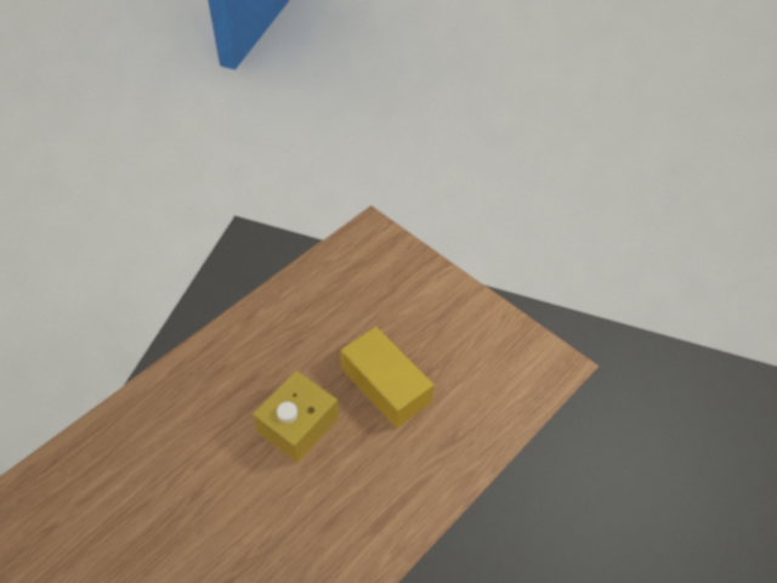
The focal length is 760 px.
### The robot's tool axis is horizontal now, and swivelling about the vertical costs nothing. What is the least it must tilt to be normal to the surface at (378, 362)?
90 deg

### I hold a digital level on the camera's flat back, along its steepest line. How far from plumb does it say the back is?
52 deg

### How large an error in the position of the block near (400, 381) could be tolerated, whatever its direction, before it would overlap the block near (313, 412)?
1.6 in

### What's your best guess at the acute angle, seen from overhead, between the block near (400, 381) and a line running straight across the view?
50 deg

